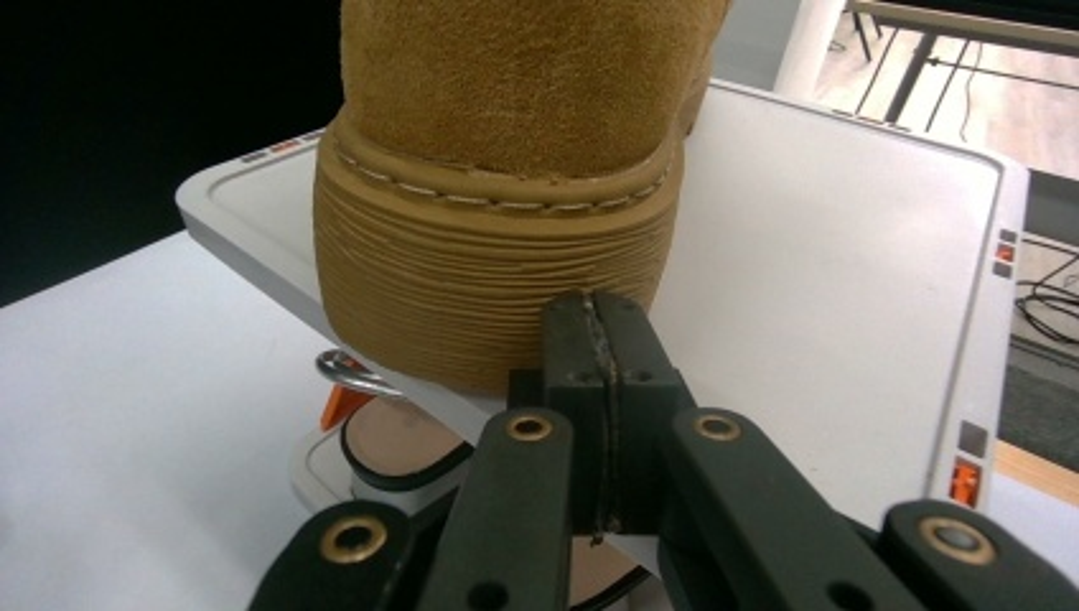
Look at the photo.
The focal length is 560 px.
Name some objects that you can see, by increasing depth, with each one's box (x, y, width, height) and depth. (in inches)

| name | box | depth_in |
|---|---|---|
| brown suede boot | [313, 0, 417, 392] | 4.2 |
| white plastic board | [178, 81, 850, 446] | 6.3 |
| shiny metal object | [316, 349, 89, 51] | 9.4 |

